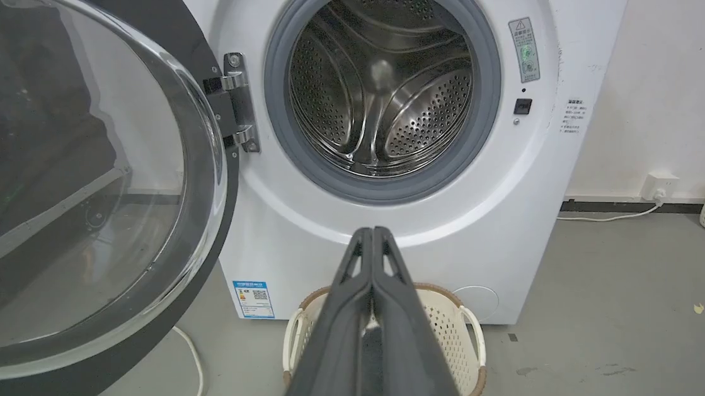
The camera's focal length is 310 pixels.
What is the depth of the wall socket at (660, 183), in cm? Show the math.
Physical size ≈ 10.6 cm
Endpoints: (654, 200), (665, 171)
Size in pixels = √((665 - 654)² + (200 - 171)²) = 31 px
Depth = focal length × physical size / size in pixels = 310 × 10.6 / 31 = 106.0 cm
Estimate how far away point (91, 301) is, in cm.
28.4
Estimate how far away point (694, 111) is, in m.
0.91
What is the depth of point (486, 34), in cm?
39.0
